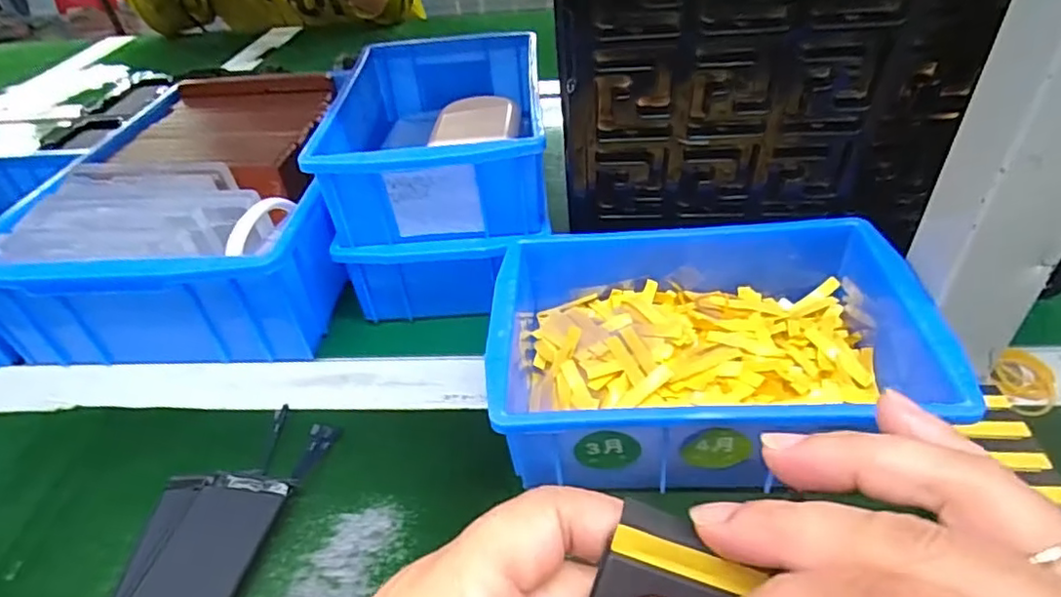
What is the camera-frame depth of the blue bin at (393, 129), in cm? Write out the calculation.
Edge pixels: (299, 155), (544, 153)
True span across the view ≈ 16.5 cm
Span in pixels = √((544 - 299)² + (155 - 153)²) = 245 px
Focal length ≈ 610 px
Depth = focal length · true span / span in pixels = 610 · 16.5 / 245 = 41.1 cm
